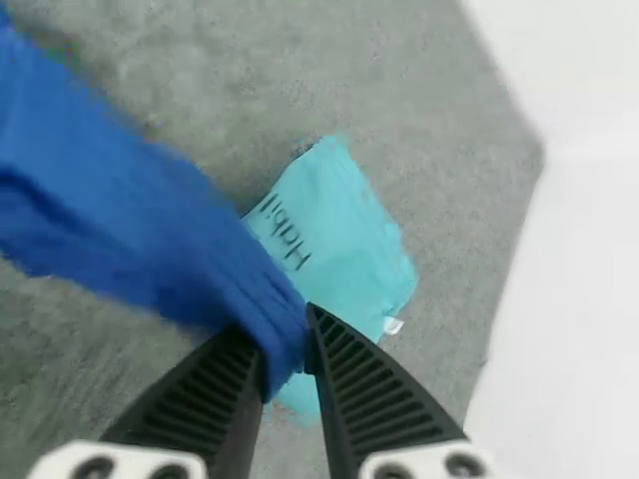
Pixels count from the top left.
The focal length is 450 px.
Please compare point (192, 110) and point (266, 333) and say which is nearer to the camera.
point (266, 333)
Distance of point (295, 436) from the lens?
about 34.8 centimeters
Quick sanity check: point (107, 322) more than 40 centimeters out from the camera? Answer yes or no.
no
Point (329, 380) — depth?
about 10.0 centimeters
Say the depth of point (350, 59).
about 37.6 centimeters
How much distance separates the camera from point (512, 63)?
about 52.4 centimeters
